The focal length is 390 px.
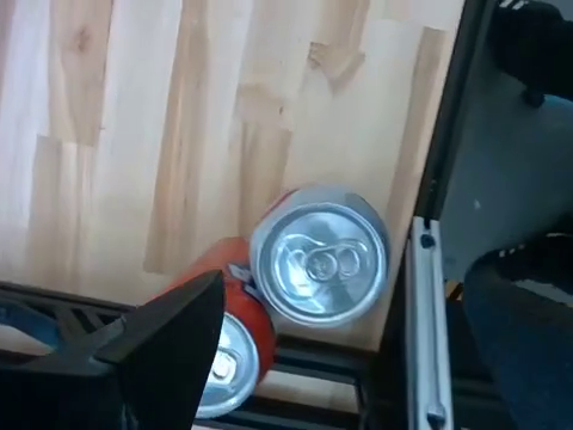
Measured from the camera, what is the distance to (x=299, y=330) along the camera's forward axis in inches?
11.78

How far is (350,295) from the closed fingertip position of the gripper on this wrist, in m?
0.058

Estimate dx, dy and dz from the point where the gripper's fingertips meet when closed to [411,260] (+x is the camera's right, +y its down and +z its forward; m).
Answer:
(0.072, 0.013, 0.162)

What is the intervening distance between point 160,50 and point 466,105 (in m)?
0.215

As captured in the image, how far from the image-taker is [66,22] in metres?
0.270

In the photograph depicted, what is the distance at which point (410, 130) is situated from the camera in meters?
0.270

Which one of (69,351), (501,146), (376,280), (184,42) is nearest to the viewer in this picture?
(69,351)

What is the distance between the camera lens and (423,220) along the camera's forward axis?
0.915 feet

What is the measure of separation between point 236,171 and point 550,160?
103.2 cm

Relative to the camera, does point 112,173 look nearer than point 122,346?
No

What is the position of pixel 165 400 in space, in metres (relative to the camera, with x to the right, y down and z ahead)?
(-0.023, 0.035, 0.074)

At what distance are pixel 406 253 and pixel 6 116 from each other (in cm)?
30.1

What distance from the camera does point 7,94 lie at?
0.918 ft

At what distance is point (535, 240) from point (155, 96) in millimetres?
1105

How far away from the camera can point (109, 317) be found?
0.281 m

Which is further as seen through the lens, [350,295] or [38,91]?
[38,91]

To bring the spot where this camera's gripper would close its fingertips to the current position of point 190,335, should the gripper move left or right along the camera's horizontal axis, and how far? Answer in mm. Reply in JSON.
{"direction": "left", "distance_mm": 37}

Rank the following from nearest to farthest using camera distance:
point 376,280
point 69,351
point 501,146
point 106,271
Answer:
point 69,351 < point 376,280 < point 106,271 < point 501,146

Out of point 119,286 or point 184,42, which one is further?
point 119,286

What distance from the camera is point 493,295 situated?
0.088 meters

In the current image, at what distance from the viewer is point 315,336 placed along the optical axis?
29.9 cm

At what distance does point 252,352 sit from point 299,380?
0.154m

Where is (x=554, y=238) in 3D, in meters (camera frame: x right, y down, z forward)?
(0.719, 0.062, 0.984)

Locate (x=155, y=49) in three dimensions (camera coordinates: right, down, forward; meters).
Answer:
(-0.089, -0.113, 0.270)

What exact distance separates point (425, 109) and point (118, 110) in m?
0.216

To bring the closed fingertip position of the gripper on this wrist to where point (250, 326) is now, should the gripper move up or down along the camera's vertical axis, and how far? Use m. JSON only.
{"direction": "down", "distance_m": 0.029}

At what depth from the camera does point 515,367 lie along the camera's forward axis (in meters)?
0.080
